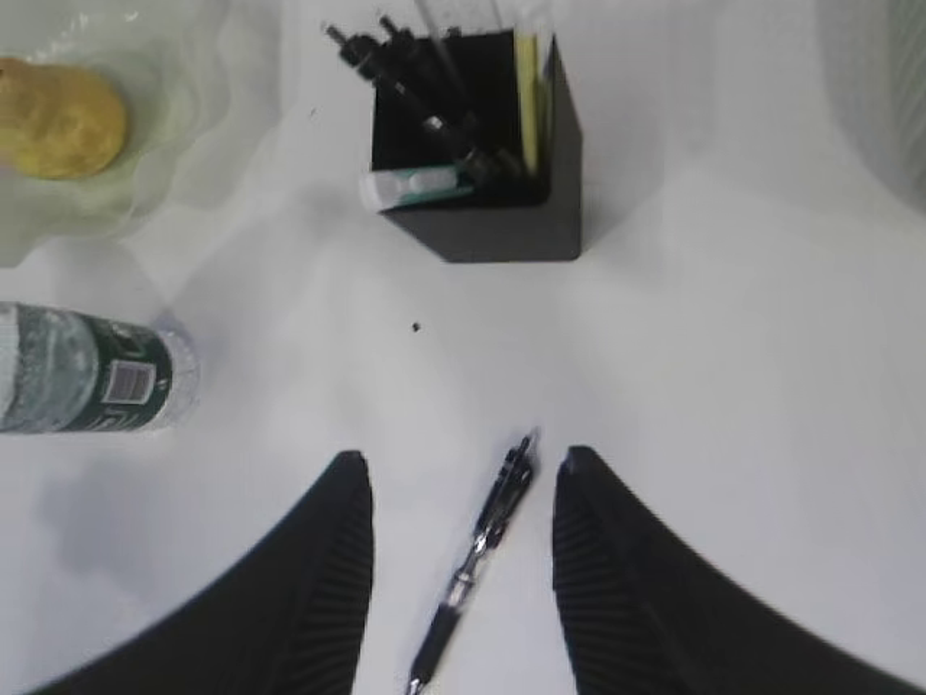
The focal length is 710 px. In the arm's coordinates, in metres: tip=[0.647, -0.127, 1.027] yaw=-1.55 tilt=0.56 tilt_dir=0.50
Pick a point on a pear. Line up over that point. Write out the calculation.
Pear: pixel (60, 118)
Where the gripper would land: (585, 402)
Error right in the picture ≈ -0.284 m
Error up in the picture ≈ 0.156 m
Picture right, in the arm's axes = (cos(yaw), sin(yaw)) = (cos(-1.55), sin(-1.55)) = (0.021, -1.000)
Picture up, in the arm's axes = (-sin(yaw), cos(yaw)) = (1.000, 0.021)
Move = error right × picture right + error up × picture up = -0.284 × (0.021, -1.000) + 0.156 × (1.000, 0.021) = (0.150, 0.287) m
Goal = tip + move = (0.647, -0.127) + (0.150, 0.287) = (0.797, 0.160) m
Distance to move = √(0.150² + 0.287²) = 0.324 m
Lined up before moving (within 0.02 m)? 0.324 ≥ 0.02, so no
